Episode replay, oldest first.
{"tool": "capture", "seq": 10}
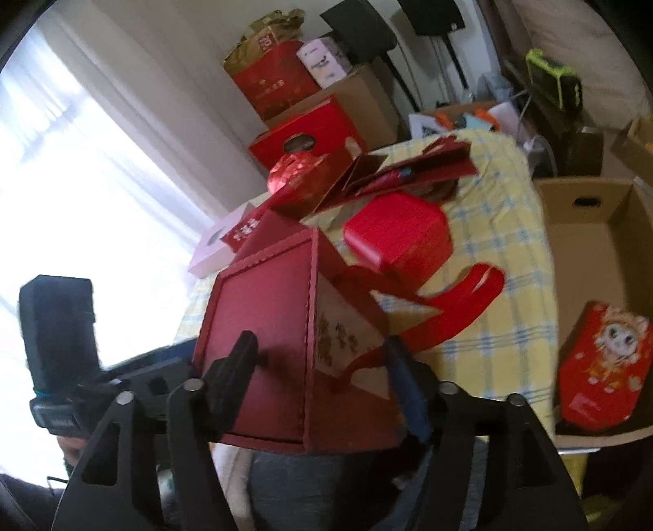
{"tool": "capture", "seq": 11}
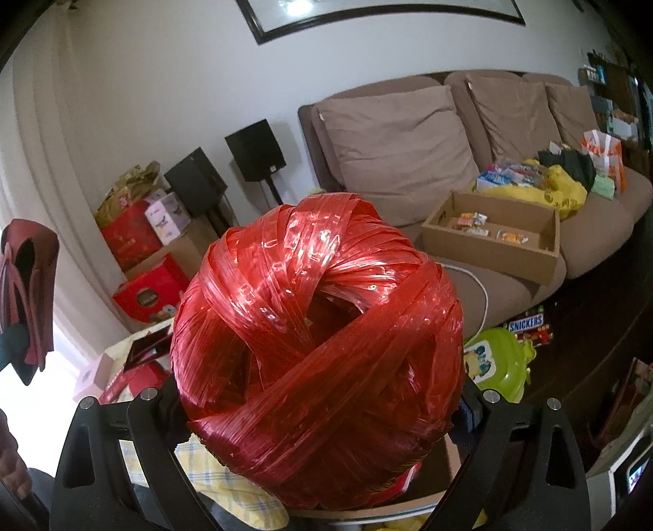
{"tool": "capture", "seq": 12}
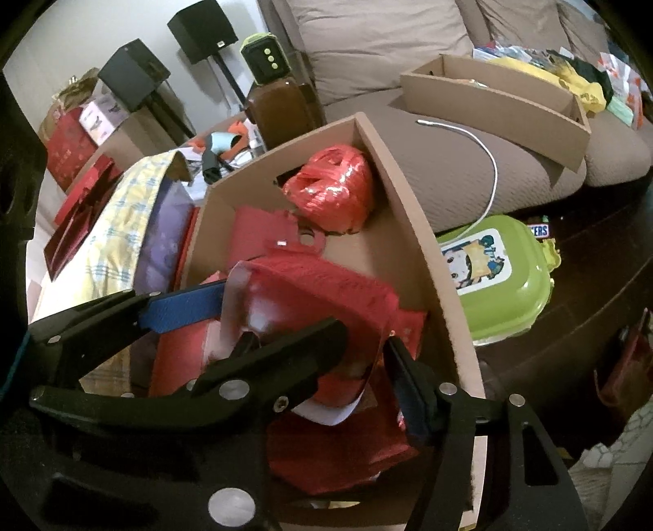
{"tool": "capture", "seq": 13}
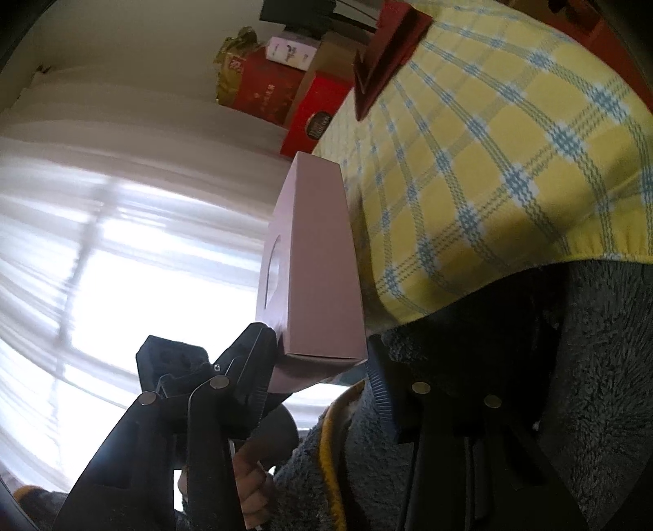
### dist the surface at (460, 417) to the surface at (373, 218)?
154 mm

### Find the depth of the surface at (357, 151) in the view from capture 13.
264 mm

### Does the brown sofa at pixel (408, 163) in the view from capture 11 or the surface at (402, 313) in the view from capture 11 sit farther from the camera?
The brown sofa at pixel (408, 163) in the view from capture 11

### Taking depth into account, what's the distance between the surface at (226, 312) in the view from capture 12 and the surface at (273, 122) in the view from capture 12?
286 mm

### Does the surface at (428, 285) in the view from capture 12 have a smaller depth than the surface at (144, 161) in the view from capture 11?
Yes

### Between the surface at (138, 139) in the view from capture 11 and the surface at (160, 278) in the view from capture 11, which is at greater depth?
The surface at (138, 139) in the view from capture 11

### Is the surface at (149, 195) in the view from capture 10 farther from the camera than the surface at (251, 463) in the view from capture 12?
Yes

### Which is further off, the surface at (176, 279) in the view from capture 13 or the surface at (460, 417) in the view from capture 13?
The surface at (176, 279) in the view from capture 13

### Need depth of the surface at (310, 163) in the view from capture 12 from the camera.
293 mm

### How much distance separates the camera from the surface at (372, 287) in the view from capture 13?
165 mm

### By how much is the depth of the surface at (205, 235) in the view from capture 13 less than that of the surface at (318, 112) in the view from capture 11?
143 mm

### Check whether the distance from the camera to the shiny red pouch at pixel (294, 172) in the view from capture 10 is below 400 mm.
Yes

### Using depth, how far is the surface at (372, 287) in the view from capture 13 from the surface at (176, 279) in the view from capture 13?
667 mm

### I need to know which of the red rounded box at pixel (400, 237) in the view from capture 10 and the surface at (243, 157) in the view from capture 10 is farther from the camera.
The surface at (243, 157) in the view from capture 10

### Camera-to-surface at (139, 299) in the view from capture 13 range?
599 mm

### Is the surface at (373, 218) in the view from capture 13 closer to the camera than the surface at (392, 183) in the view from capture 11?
Yes

